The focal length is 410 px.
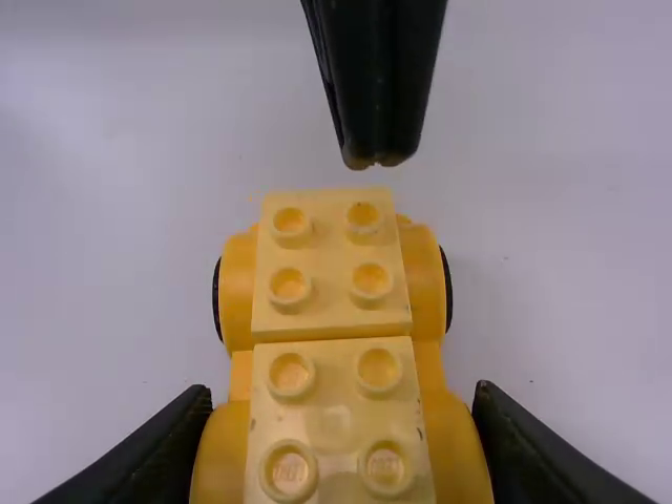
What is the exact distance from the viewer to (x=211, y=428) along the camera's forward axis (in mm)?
81

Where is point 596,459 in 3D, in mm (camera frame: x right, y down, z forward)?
(67, 52, 105)

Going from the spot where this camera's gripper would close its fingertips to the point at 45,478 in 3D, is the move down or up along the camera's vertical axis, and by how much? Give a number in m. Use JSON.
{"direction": "down", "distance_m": 0.022}

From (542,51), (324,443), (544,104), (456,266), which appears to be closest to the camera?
(324,443)

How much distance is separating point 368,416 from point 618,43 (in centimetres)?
24.7

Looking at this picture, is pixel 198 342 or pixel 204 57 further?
pixel 204 57

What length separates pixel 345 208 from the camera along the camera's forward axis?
95mm

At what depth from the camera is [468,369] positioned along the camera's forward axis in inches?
4.69

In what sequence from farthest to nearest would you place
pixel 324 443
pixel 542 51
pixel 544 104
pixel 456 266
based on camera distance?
pixel 542 51
pixel 544 104
pixel 456 266
pixel 324 443

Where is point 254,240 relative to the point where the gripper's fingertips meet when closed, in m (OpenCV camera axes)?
(-0.022, -0.039, 0.010)

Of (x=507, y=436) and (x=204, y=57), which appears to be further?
(x=204, y=57)

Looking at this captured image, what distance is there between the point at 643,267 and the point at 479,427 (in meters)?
0.095

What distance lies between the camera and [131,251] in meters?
0.145

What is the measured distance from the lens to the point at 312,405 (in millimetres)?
75

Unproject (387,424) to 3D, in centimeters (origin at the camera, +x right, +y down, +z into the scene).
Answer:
(0.9, 3.0, 7.3)

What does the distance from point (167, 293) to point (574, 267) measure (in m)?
0.136

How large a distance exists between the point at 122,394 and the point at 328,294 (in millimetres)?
74

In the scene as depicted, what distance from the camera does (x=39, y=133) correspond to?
184mm

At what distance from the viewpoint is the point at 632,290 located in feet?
0.435

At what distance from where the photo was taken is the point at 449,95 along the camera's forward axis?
19.3cm

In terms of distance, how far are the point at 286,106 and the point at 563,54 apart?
147 mm

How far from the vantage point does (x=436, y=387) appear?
91 millimetres

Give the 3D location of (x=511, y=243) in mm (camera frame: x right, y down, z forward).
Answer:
(61, -5, 144)

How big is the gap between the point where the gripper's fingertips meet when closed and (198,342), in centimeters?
5.3

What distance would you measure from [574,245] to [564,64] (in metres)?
0.117

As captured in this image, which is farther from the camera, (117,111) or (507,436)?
(117,111)

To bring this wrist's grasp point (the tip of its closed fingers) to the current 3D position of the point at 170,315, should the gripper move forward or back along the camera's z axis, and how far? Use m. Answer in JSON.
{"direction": "forward", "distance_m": 0.036}
